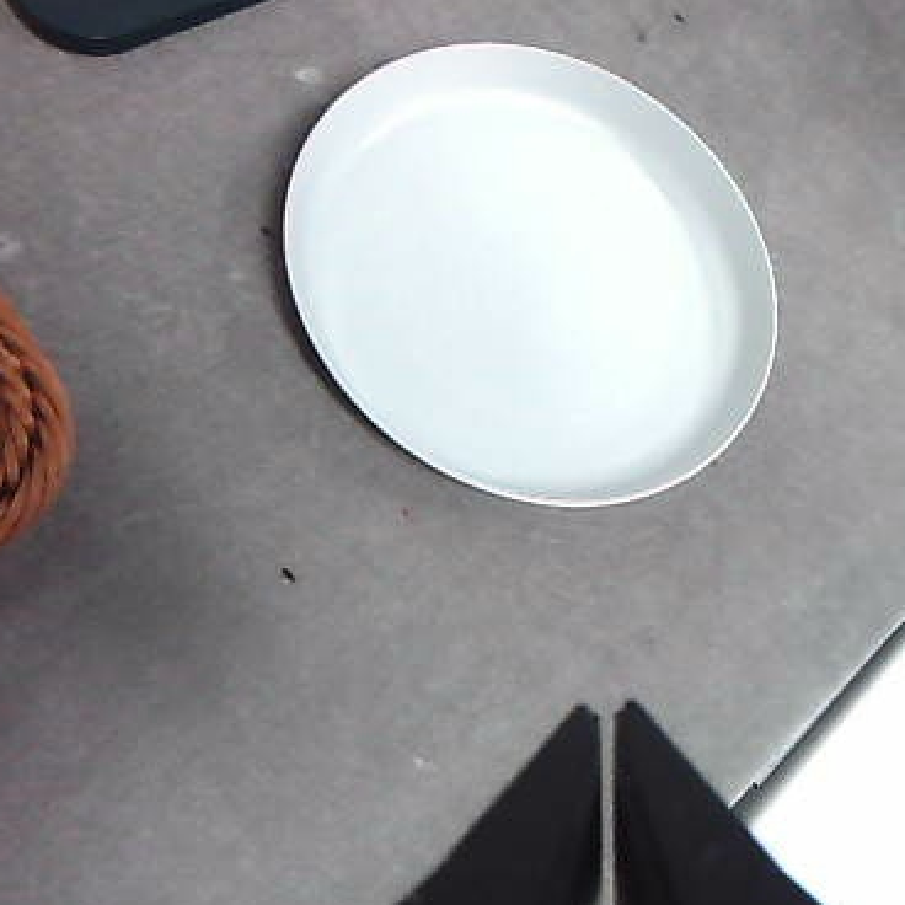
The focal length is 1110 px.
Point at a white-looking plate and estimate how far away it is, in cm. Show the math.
Location: (532, 284)
Edges: (313, 130), (747, 419)
Apparent size = √((747 - 313)² + (419 - 130)²) = 521 px
Physical size ≈ 19.1 cm
Depth = focal length · physical size / apparent size = 1110 · 19.1 / 521 = 40.7 cm
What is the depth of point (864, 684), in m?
0.422
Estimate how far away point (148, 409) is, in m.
0.357
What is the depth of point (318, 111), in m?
0.417
